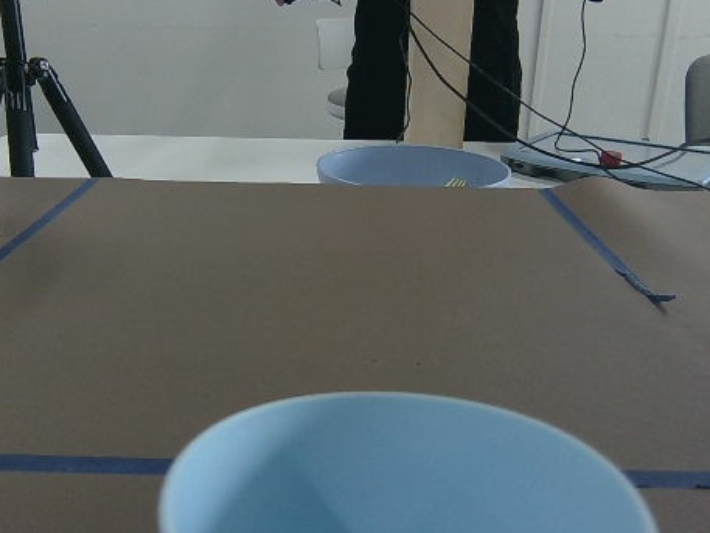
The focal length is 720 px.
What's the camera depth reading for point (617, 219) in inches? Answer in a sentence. I'd say 22.6 inches.
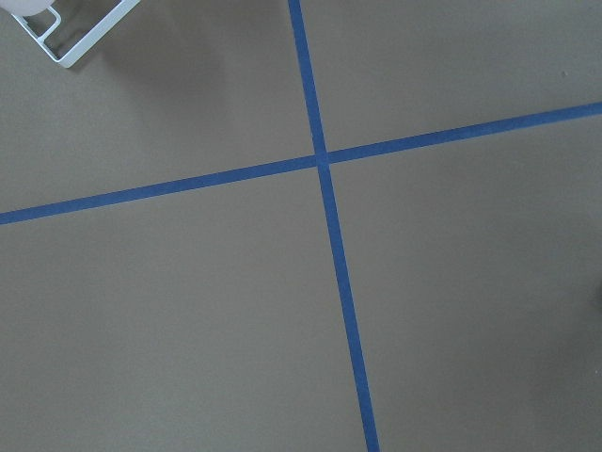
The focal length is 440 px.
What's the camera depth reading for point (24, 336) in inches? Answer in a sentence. I'd say 14.8 inches.
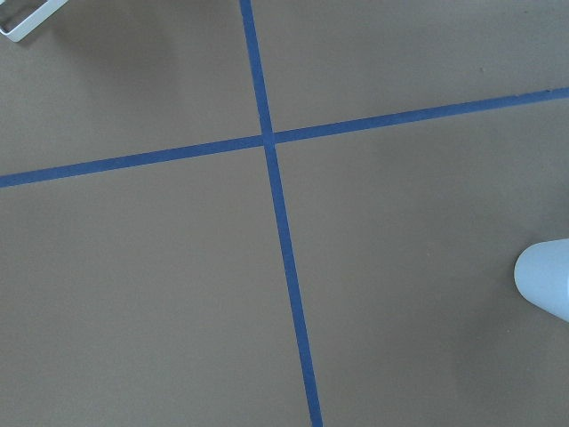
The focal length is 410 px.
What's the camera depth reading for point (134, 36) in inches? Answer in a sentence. I'd say 14.3 inches.
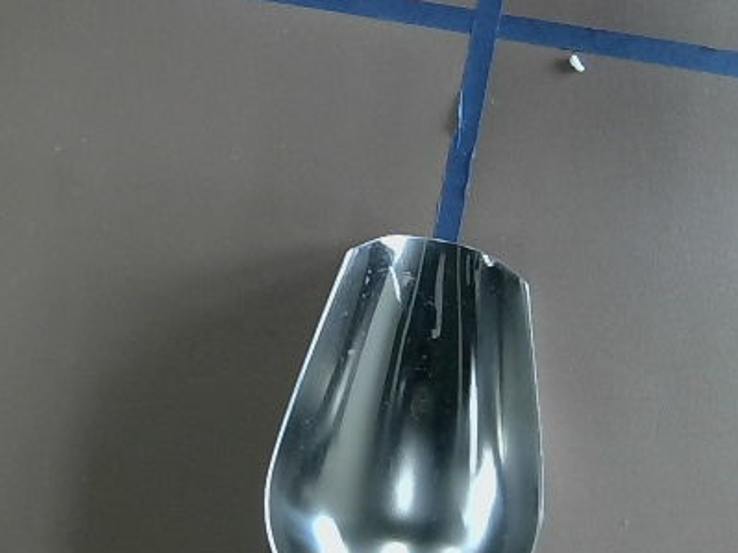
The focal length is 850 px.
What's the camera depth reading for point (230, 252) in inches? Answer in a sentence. I'd say 13.5 inches.
